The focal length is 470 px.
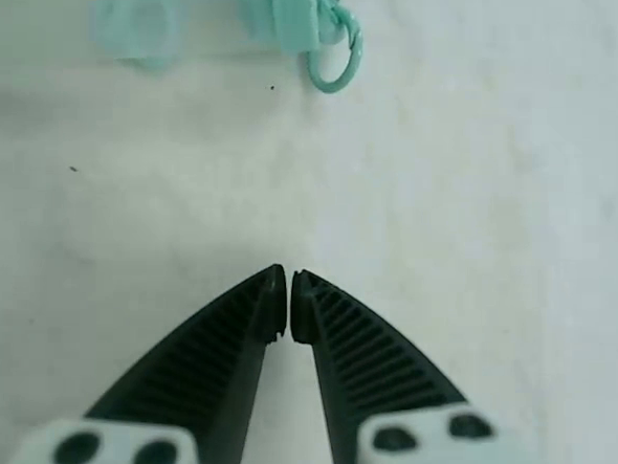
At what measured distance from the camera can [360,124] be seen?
0.172 meters

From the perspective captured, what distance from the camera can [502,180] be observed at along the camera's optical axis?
7.06 inches

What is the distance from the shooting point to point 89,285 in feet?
0.523

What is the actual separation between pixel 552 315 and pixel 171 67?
16.8 centimetres

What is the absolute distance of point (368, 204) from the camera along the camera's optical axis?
17.2 centimetres

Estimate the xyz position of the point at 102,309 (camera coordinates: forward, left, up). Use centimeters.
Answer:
(16.0, 6.8, -2.6)

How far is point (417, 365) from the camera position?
0.099m

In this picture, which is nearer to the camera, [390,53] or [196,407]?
[196,407]

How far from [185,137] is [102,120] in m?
0.028

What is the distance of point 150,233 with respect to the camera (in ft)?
0.528

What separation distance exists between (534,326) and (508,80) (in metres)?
0.095

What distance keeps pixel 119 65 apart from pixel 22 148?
0.137ft

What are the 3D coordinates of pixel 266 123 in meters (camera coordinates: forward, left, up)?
(0.166, 0.015, 0.038)

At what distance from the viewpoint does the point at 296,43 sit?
15.9 cm

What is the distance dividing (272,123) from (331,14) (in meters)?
0.041

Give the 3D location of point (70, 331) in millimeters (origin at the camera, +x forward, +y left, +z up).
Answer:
(159, 78, -33)

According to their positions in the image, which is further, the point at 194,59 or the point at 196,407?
the point at 194,59

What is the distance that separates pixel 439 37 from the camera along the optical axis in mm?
177

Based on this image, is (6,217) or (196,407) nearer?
(196,407)

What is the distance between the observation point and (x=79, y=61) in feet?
0.523
